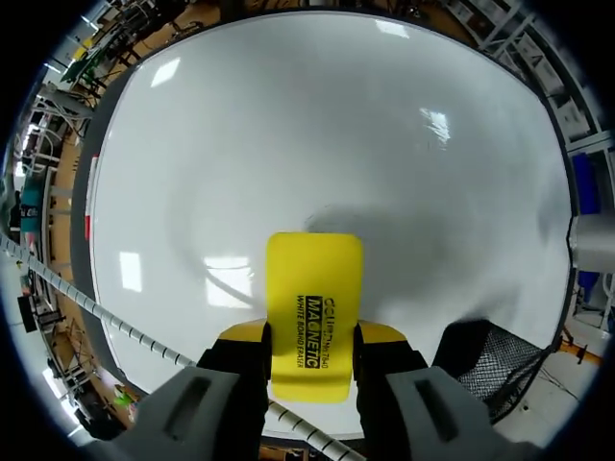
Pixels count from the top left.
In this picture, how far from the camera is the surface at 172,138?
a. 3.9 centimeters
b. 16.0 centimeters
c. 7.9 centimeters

b. 16.0 centimeters

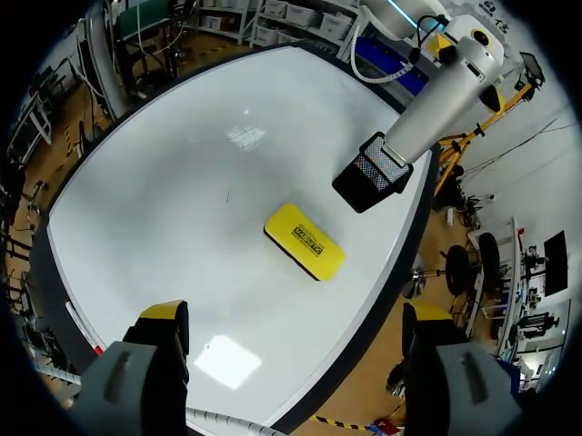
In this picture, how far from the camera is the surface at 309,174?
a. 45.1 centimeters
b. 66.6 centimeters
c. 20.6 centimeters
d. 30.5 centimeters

d. 30.5 centimeters

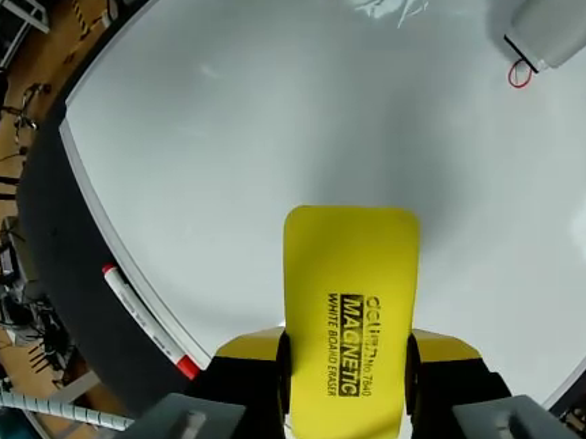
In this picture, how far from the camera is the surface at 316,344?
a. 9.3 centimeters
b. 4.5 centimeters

a. 9.3 centimeters

